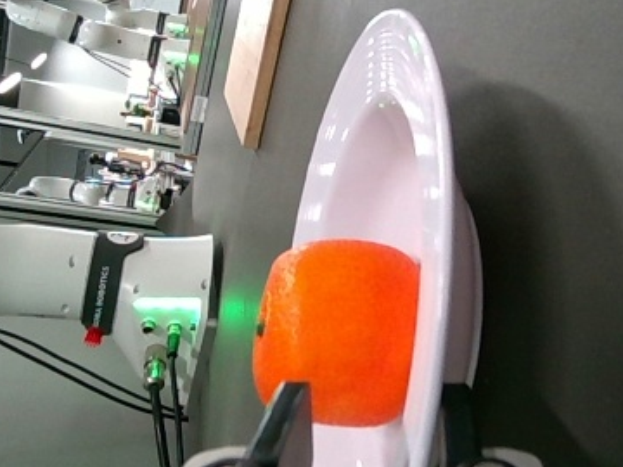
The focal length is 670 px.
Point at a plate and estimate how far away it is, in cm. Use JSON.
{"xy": [379, 184], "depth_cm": 27.7}
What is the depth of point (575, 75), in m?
0.20
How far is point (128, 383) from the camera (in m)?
0.87
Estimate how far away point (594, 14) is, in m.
0.19
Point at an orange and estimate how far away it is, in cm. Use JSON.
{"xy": [336, 313], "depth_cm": 19.2}
